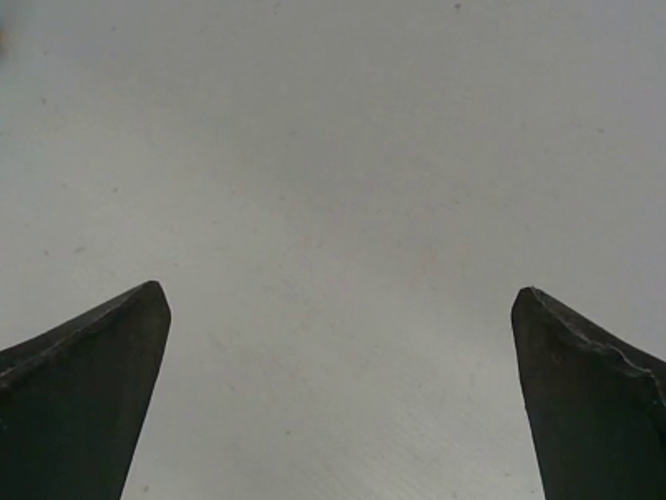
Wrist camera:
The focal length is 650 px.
- depth from camera for the surface at column 29, row 30
In cm, please. Round it. Just the number.
= 48
- depth from camera for the surface at column 357, row 225
In cm, please. Round it. Just the number.
= 40
- depth from camera for the surface at column 582, row 77
In cm, please. Round it. Just the number.
= 46
- depth from camera for the surface at column 246, row 245
In cm, please. Round it. Just the number.
= 39
- depth from camera for the surface at column 396, row 163
In cm, please. Round it. Just the number.
= 42
- depth from camera for the surface at column 565, row 176
In cm, please. Round it. Just the number.
= 42
- What depth does the camera see the surface at column 15, row 421 at in cm? Round it. Just the number.
= 9
